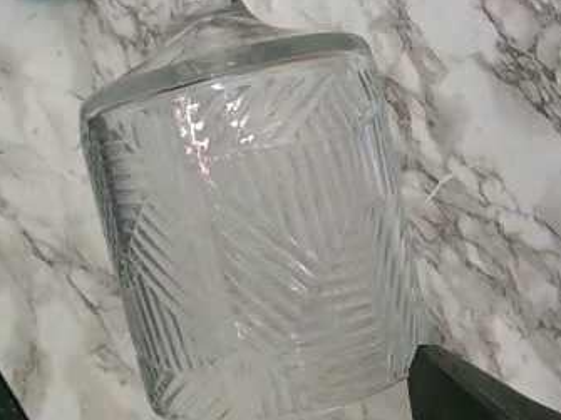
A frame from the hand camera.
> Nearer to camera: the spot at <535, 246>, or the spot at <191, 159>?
The spot at <191, 159>
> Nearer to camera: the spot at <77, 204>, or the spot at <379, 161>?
The spot at <379, 161>
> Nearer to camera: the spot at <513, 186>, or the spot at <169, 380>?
The spot at <169, 380>
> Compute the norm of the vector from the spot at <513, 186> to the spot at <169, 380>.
332 millimeters
